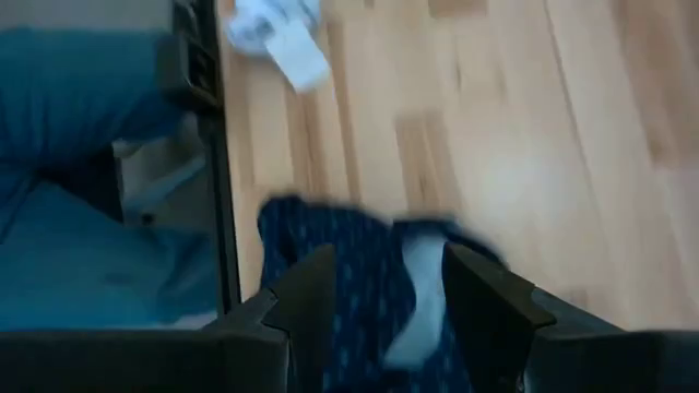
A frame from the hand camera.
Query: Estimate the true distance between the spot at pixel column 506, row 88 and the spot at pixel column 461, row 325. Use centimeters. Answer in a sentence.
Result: The distance of the spot at pixel column 506, row 88 from the spot at pixel column 461, row 325 is about 23.8 cm.
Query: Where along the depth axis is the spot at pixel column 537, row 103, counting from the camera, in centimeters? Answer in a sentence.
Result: The estimated depth of the spot at pixel column 537, row 103 from the camera is 27.0 cm.
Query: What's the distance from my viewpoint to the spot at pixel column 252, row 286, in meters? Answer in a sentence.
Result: From where the picture was taken, the spot at pixel column 252, row 286 is about 0.286 m away.
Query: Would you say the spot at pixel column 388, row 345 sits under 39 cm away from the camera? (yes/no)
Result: yes
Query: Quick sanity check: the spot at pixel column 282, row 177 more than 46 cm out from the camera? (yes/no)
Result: no
